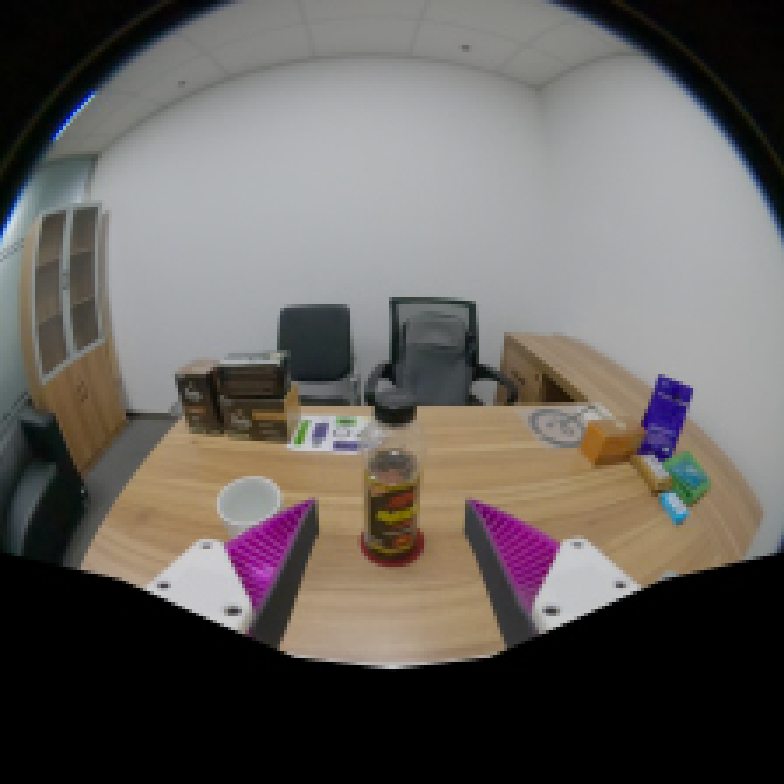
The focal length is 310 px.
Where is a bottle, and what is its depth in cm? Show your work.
Position in the image: (393, 446)
Edge pixels: (365, 479), (418, 479)
Size in the image = 418 - 365 = 53 px
Real size: about 5.2 cm
Distance from the camera = focal length * real size / size in the image = 310 * 5.2 / 53 = 30.4 cm
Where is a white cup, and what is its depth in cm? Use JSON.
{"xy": [246, 502], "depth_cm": 36.5}
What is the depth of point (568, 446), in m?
0.596
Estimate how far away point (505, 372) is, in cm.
151.9
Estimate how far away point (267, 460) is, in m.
0.538
